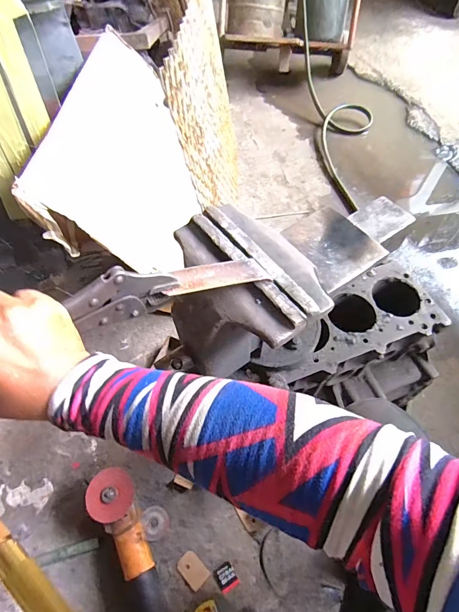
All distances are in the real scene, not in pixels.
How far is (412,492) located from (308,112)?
1.827m

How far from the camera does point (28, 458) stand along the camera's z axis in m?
0.813

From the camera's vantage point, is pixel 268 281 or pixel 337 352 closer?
pixel 268 281

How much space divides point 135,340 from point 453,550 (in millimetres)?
910

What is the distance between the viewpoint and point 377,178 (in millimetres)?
1583

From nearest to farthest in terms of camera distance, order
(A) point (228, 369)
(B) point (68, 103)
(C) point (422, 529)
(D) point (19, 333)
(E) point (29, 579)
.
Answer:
(C) point (422, 529), (D) point (19, 333), (E) point (29, 579), (A) point (228, 369), (B) point (68, 103)

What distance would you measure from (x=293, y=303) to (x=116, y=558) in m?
0.661

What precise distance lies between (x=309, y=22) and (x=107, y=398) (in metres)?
2.085

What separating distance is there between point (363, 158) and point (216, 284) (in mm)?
1536

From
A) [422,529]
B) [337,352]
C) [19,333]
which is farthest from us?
[337,352]

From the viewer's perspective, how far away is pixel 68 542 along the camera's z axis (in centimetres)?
72.0

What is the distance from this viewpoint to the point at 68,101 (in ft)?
2.356

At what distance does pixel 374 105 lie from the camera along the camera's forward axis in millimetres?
1624

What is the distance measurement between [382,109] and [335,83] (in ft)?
1.261

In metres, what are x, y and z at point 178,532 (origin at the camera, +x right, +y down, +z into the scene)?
(-0.107, 0.477, 0.738)

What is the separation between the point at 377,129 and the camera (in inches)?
62.30

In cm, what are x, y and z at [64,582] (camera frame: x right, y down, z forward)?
(-32.8, 54.9, 69.5)

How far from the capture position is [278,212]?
130.1 centimetres

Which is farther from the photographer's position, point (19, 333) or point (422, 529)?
point (19, 333)

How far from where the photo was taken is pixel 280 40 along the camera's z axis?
1672 millimetres

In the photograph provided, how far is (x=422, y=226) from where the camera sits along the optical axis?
122.2 cm

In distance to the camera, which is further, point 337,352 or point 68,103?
point 68,103

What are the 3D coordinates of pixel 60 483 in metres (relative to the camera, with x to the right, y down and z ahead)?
(-0.377, 0.396, 0.783)
